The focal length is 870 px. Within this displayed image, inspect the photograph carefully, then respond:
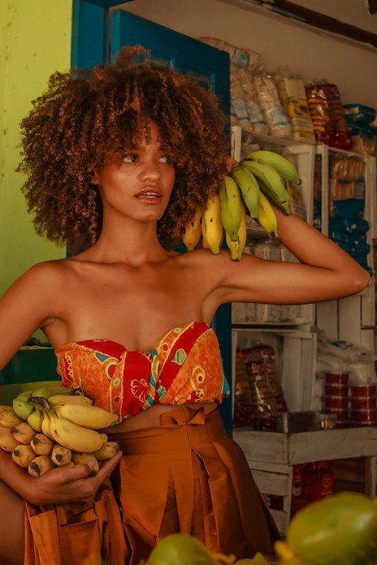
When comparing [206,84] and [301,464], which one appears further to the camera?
[301,464]

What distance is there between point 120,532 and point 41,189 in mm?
1146

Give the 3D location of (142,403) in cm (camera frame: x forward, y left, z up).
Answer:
(220, 12, -30)

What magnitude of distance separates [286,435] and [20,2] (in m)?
2.57

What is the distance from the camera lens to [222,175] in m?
2.69

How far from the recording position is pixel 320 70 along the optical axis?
619 centimetres

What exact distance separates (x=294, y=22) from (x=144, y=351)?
14.1ft

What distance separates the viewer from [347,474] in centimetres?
544

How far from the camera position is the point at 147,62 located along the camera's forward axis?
2.71 meters

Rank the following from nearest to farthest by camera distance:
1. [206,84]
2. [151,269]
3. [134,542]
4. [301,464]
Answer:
1. [134,542]
2. [151,269]
3. [206,84]
4. [301,464]

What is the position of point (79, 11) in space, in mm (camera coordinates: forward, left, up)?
(3905, 500, 1242)

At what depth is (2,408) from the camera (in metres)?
2.10

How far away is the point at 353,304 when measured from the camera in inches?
225

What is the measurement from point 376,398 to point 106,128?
3.53m

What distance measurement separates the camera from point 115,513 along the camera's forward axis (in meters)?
2.00

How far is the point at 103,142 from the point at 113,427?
78 centimetres

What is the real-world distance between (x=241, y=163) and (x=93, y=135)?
56cm

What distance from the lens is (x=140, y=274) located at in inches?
94.4

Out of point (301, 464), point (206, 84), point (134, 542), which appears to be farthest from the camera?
point (301, 464)

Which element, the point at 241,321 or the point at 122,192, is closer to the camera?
the point at 122,192

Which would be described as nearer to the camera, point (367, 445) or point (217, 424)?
point (217, 424)

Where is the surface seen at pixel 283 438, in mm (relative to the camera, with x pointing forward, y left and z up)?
(4563, -486, -799)

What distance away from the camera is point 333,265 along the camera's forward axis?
261cm
